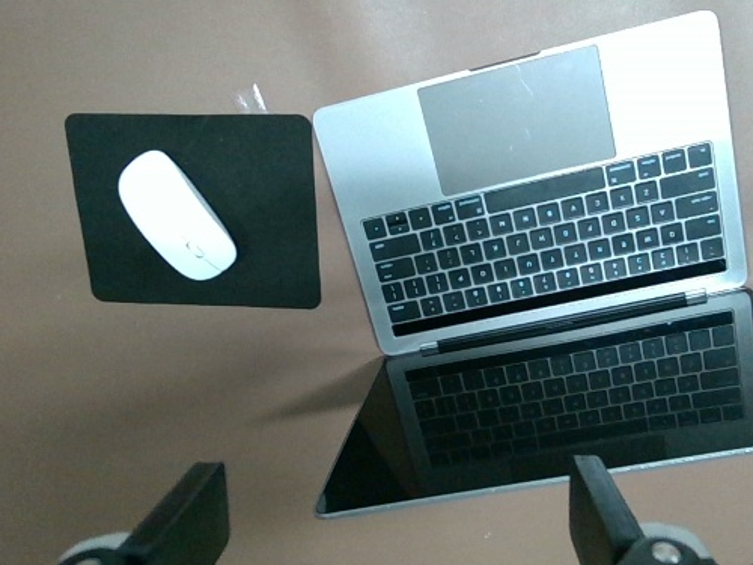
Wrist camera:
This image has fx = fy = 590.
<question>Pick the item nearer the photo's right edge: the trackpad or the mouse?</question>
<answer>the trackpad</answer>
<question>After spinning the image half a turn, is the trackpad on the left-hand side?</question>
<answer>yes</answer>
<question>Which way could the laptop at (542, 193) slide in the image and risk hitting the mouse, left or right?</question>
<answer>left</answer>
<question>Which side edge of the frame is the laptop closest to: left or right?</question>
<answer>right</answer>
